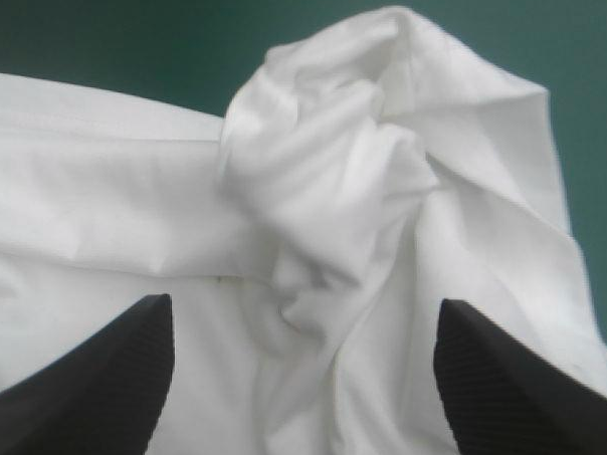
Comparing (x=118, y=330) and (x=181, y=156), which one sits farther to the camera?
(x=181, y=156)

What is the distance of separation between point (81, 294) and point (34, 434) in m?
0.146

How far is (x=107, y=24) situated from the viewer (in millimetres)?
222

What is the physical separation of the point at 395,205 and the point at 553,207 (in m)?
0.063

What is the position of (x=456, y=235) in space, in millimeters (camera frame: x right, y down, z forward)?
(62, 3, 204)

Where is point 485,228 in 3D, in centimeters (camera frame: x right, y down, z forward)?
(7.5, 0.0, 20.6)

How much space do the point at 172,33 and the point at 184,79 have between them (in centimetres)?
2.3

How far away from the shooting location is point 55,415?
7.1 cm

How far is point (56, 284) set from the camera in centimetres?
20.3

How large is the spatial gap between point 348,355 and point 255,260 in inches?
2.08

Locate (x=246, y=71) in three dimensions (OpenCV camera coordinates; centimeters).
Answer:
(-2.5, -6.9, 21.6)

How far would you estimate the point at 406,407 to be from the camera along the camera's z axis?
0.197 metres

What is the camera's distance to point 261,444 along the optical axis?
19.9 centimetres

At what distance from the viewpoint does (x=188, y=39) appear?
0.219m

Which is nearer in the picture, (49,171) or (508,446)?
(508,446)

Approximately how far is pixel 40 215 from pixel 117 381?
0.437 ft

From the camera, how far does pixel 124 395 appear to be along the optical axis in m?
0.095

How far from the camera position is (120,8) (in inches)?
8.77

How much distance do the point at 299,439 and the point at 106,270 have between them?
0.102 metres

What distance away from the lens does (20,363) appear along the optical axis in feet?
0.651

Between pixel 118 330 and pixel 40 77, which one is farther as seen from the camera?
pixel 40 77
